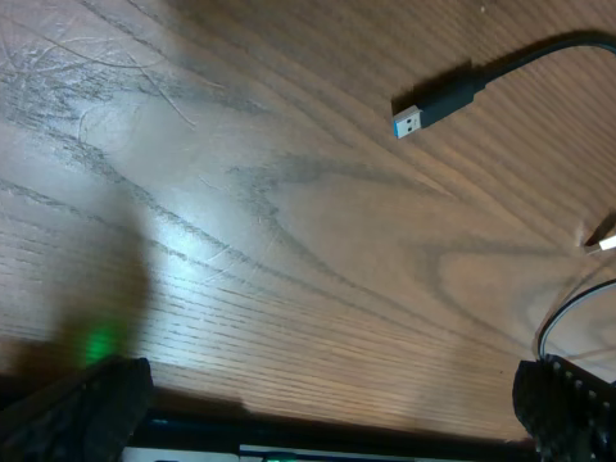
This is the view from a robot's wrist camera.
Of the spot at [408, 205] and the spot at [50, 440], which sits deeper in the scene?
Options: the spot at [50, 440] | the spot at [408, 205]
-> the spot at [408, 205]
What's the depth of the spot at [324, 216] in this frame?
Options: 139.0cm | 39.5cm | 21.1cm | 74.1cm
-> 21.1cm
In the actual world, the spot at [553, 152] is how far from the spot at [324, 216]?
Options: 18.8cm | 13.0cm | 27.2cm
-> 13.0cm
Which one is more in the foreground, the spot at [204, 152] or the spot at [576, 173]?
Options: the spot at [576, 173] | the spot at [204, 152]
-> the spot at [204, 152]
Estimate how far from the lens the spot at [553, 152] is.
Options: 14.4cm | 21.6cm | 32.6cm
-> 21.6cm
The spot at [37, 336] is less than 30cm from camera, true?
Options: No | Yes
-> Yes
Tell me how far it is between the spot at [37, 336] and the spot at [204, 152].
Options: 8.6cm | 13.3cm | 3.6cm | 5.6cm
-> 13.3cm
